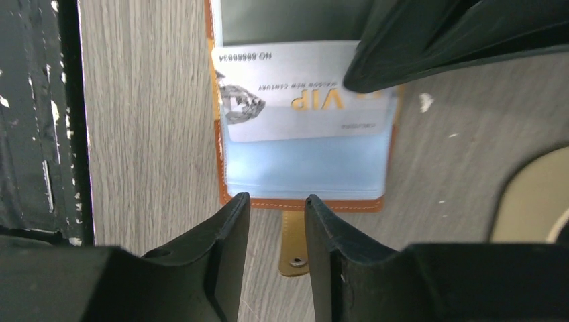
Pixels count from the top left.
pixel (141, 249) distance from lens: 8.2 in.
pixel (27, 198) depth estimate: 7.6 in.
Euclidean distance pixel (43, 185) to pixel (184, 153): 3.9 in.
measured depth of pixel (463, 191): 7.2 in.
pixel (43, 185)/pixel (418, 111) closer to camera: Pixel (418, 111).
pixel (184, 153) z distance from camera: 7.0 in.
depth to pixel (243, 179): 6.9 in.
